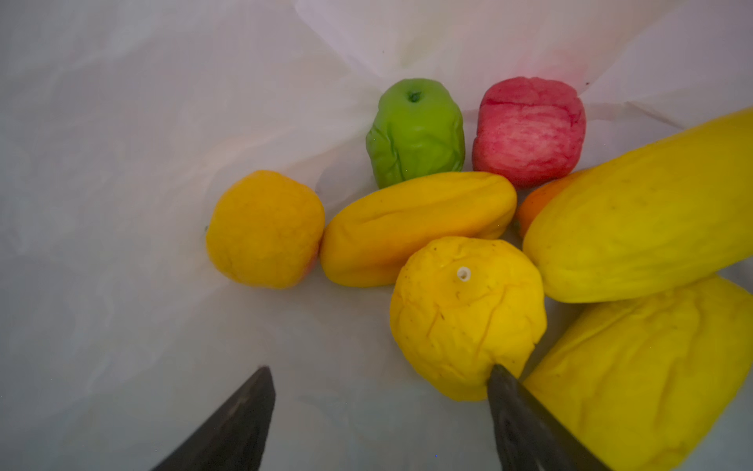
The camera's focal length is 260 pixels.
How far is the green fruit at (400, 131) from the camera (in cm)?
17.1
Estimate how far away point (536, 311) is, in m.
0.103
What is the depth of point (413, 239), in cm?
14.7
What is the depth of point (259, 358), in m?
0.167
